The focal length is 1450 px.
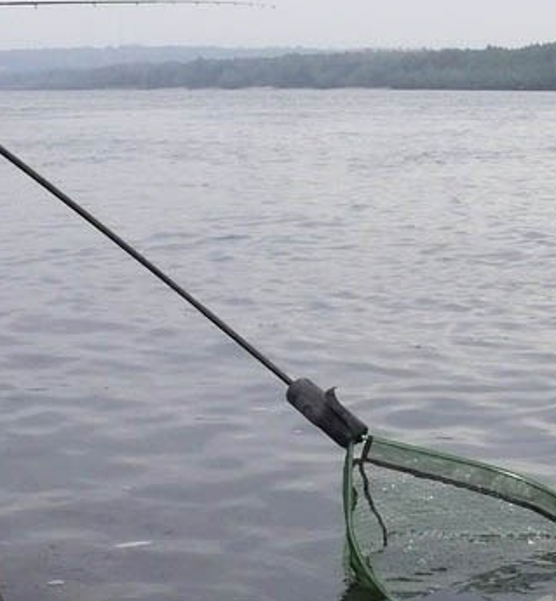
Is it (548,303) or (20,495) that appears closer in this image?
(20,495)

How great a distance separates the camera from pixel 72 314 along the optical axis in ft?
36.4

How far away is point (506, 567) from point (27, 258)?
955 cm

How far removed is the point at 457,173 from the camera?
30.4 metres

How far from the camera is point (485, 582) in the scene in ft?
18.3

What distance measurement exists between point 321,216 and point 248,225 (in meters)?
1.81

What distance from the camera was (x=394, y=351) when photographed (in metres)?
10.3

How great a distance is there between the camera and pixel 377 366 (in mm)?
9677

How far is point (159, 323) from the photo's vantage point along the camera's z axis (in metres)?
10.7

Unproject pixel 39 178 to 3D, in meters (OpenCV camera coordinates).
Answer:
(-0.94, -0.48, 5.69)

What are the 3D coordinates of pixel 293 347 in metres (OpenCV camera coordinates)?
(0.11, 0.33, 10.43)

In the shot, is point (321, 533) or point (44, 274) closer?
point (321, 533)

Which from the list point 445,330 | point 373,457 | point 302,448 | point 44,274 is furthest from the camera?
point 44,274

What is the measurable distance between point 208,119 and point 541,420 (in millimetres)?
54427

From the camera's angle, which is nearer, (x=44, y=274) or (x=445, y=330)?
(x=445, y=330)

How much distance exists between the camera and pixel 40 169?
29257 millimetres

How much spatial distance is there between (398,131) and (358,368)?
41.0m

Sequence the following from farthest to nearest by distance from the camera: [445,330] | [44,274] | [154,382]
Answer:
1. [44,274]
2. [445,330]
3. [154,382]

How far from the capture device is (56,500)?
21.0ft

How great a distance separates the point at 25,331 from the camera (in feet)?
34.0

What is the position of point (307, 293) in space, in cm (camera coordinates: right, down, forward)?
(26, -7, 1297)

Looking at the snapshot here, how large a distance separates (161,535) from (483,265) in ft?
32.0

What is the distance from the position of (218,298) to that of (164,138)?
3212cm
